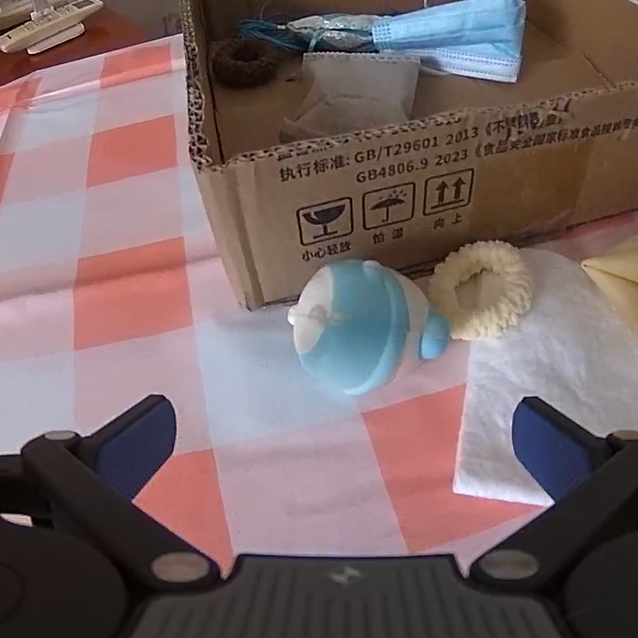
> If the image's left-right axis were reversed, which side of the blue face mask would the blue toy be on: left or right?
right
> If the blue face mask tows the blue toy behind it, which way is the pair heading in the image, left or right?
right
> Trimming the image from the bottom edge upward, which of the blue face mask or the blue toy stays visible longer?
the blue face mask
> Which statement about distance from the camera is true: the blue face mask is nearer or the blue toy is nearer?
the blue toy is nearer
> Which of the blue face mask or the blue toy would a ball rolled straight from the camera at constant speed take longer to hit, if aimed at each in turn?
the blue face mask
